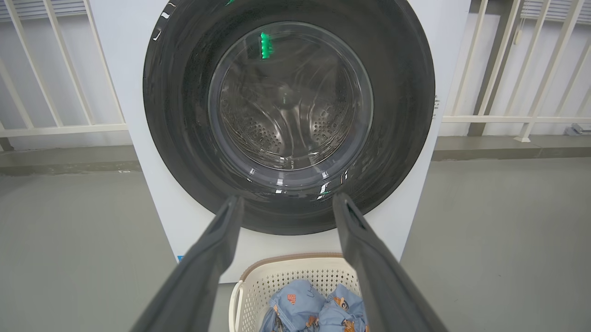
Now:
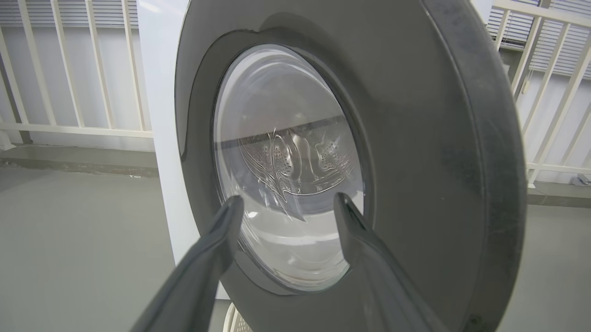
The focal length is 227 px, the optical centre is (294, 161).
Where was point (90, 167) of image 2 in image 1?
[76, 167]
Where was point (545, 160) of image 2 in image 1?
[539, 112]
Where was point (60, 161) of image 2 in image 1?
[44, 165]
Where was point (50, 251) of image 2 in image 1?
[47, 257]
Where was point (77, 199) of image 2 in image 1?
[67, 201]
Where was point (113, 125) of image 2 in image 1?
[92, 120]
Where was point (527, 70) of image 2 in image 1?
[518, 19]
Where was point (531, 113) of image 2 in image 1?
[525, 63]
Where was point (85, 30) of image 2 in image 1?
[45, 21]
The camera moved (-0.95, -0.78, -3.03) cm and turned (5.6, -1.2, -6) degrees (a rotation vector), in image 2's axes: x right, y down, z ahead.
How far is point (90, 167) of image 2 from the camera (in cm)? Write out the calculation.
Match in image 1: (76, 167)
Lens distortion: too large to triangulate
Depth by eye ~ 117.7 cm
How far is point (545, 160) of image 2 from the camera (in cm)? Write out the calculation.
Match in image 1: (539, 112)
Lens distortion: too large to triangulate
Depth by eye ~ 126.8 cm
